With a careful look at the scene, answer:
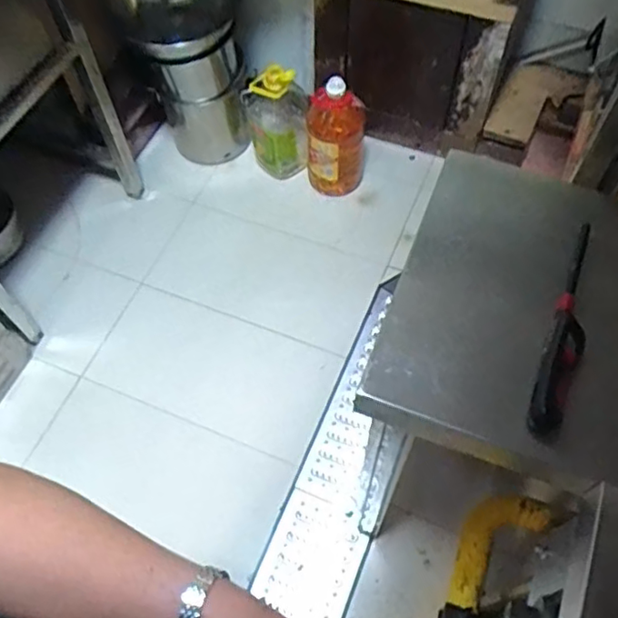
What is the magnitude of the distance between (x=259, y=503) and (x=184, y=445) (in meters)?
0.215

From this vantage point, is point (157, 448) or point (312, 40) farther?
point (312, 40)

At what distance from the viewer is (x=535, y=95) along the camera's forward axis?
1.810 meters

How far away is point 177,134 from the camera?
71.95 inches

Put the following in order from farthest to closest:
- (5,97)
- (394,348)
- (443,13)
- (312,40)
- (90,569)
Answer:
(312,40) → (443,13) → (5,97) → (394,348) → (90,569)

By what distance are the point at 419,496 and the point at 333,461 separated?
0.666 feet

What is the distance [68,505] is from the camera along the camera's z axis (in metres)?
0.360

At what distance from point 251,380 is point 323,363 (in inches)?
7.12

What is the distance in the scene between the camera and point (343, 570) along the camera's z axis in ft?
4.232

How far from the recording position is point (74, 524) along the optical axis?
13.88 inches

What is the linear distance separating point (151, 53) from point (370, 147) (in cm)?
64.0

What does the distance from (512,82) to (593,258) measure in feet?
4.091

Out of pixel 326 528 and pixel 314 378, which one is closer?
pixel 326 528

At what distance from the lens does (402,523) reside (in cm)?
131.1

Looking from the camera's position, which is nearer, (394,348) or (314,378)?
(394,348)

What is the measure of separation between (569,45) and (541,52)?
3.01 inches

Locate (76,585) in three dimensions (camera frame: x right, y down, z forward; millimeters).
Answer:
(-127, 152, 341)

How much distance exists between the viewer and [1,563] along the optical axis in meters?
0.336

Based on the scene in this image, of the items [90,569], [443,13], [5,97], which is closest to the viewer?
[90,569]

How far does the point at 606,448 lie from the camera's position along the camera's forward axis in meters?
0.732

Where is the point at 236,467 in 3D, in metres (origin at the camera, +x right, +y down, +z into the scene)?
(-0.161, 0.354, 1.389)

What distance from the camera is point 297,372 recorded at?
4.951ft

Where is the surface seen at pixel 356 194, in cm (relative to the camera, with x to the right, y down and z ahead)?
(13.2, -31.7, 172.6)
